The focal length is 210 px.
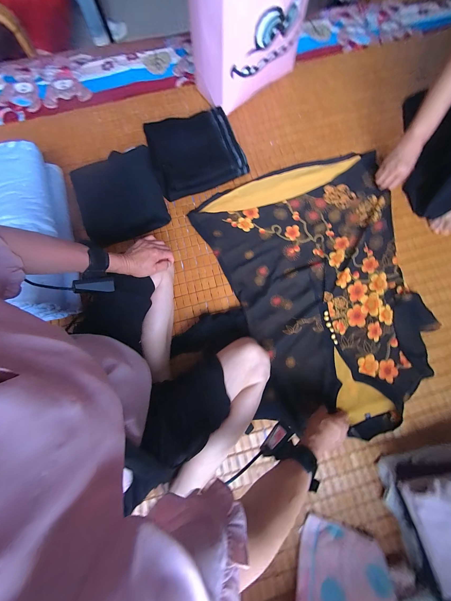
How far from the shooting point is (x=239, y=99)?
2.292 ft

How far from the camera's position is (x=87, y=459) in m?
0.182

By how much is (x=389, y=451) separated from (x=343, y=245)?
54.5 centimetres

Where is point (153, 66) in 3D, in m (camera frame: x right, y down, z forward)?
(-0.267, -0.863, 0.781)

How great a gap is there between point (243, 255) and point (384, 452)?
614 mm

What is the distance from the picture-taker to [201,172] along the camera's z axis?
634mm

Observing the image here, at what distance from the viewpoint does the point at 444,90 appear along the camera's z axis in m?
0.507

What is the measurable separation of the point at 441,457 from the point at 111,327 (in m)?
0.874

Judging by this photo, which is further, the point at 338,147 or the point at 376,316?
the point at 338,147

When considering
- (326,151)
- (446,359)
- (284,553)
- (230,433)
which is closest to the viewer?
(230,433)

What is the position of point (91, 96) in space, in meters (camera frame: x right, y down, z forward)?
(-0.477, -0.721, 0.750)

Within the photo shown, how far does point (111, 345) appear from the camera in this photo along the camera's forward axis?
39.5 centimetres

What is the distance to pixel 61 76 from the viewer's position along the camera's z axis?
2.522 ft

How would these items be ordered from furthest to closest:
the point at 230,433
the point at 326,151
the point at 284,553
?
1. the point at 326,151
2. the point at 284,553
3. the point at 230,433

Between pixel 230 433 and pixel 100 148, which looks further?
pixel 100 148

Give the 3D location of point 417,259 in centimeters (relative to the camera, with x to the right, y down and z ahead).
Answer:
(56.9, -12.1, 62.1)

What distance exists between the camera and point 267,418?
0.516 metres

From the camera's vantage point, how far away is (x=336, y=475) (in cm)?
49.5

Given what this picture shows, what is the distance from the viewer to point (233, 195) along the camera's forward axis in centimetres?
65.4

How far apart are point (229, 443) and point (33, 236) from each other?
48.8cm

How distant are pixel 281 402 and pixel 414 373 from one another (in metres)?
0.351

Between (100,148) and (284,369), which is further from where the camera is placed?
(100,148)

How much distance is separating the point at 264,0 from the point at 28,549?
3.049ft
